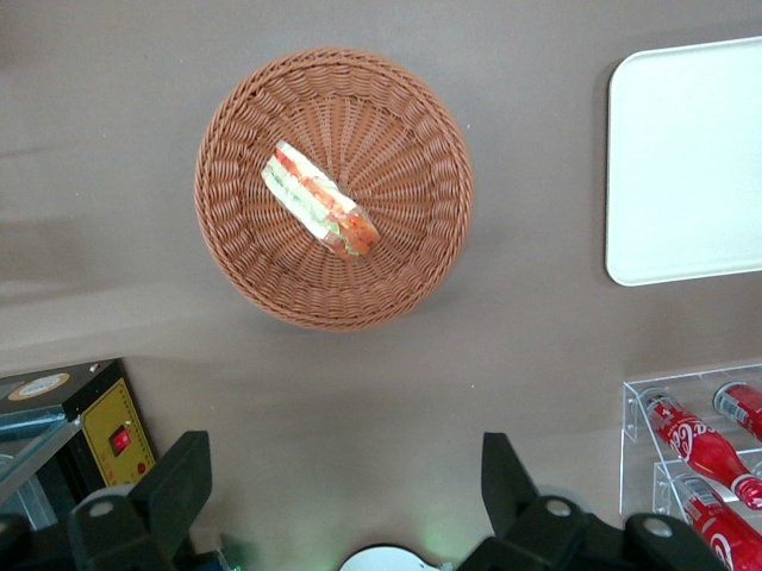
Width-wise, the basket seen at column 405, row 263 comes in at 29.1 cm.
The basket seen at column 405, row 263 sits 54.9 cm from the camera.
